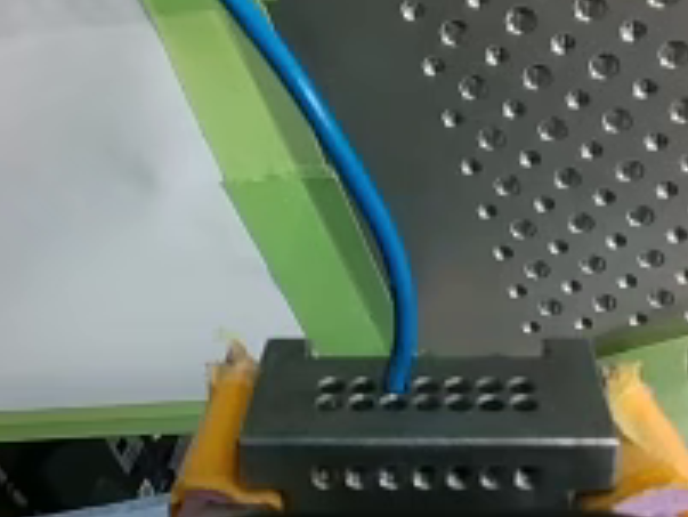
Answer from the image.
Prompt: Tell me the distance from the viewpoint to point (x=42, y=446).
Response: The depth is 0.924 m.

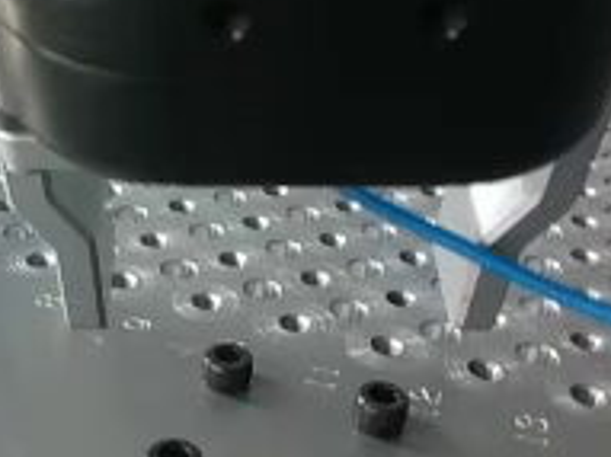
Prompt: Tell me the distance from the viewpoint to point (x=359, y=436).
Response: The depth is 0.179 m.

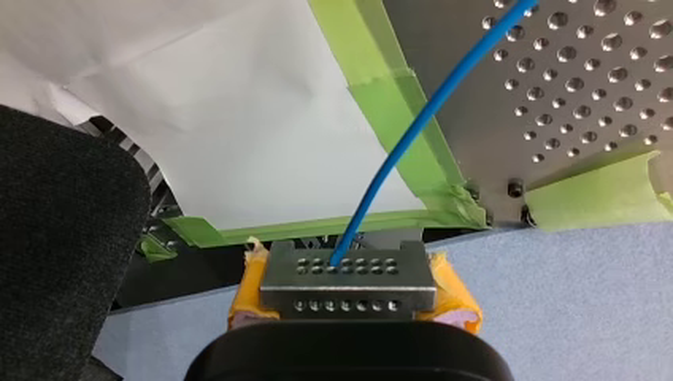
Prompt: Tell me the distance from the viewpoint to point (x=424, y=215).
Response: The depth is 0.389 m.

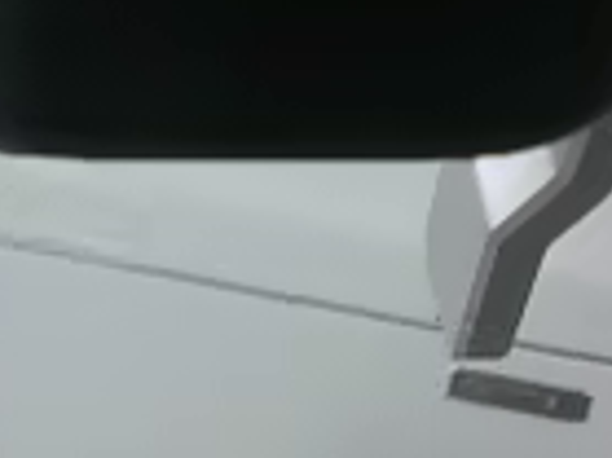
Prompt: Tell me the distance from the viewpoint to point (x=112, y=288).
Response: The depth is 1.170 m.

